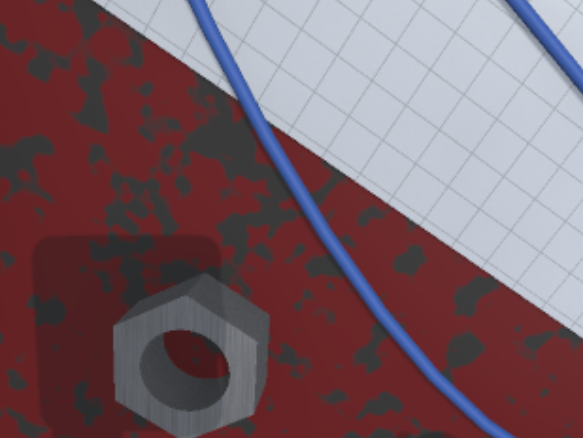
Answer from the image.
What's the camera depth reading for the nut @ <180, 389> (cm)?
17.2 cm

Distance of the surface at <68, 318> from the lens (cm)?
18.1 cm

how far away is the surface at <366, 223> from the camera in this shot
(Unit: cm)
16.4 cm

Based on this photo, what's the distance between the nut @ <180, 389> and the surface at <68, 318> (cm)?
3.3 cm

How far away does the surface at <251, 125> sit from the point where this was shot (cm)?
16.3 cm

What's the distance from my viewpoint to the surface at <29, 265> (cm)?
17.9 cm

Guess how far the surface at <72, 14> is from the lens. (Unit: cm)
16.4 cm

